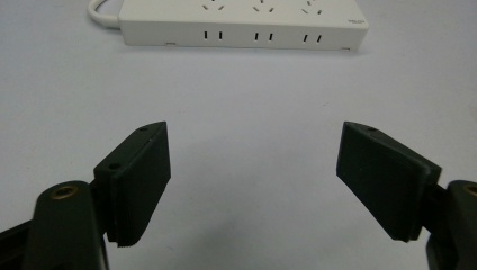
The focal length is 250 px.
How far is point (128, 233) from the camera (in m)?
0.07
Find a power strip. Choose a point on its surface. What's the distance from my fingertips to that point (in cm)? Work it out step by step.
Where the fingertips would meet: pixel (260, 139), depth ≈ 11.2 cm
Power strip: pixel (308, 25), depth ≈ 20.6 cm
Ahead = object depth - fingertip depth = 20.6 - 11.2 = 9.4 cm
Right of the fingertips ≈ 4.9 cm
Down from the fingertips ≈ -9.5 cm
Total distance = √(ahead² + right² + down²) = √(9.4² + 4.9² + (-9.5)²) = 14.2 cm
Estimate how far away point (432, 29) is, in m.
0.26
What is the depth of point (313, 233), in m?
0.14
